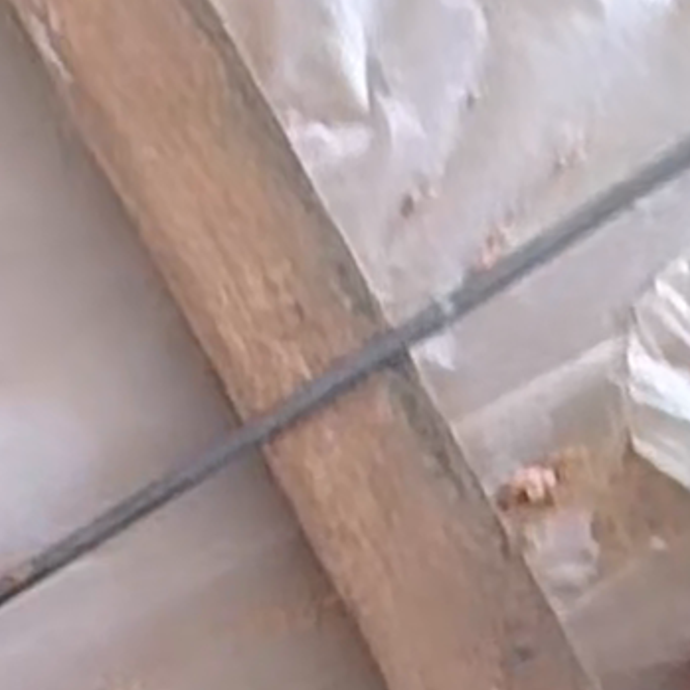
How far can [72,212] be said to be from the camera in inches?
19.53

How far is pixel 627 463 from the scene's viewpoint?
50.0 centimetres

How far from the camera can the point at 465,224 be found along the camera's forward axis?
508 millimetres

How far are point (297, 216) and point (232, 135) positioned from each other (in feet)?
0.10

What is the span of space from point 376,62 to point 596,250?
91 millimetres

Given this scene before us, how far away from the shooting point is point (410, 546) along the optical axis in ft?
1.53

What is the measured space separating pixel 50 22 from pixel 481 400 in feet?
0.58

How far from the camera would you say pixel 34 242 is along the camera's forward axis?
49.8 cm

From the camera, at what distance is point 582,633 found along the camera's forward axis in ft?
1.63

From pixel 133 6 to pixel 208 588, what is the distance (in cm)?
18.0

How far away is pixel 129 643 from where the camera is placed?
0.49 meters

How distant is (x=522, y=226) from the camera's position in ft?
1.67

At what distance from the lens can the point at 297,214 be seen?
0.47 m

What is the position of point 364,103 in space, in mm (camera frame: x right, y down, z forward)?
(6, -76, 507)

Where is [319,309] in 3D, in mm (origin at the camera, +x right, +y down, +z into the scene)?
(-8, -10, 470)

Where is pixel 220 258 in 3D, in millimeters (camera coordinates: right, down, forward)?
(-37, -26, 472)

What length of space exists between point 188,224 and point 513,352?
0.365ft

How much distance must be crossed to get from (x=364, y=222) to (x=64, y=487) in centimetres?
12.7
